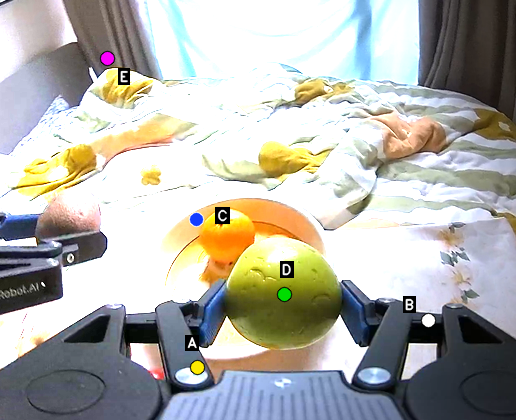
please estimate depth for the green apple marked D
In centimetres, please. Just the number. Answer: 11.1
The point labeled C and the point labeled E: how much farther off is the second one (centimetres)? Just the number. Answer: 97.7
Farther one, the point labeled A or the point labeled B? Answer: point labeled B
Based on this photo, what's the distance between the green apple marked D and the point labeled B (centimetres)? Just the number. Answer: 5.3
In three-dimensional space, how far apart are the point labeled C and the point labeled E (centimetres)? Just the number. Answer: 145.0
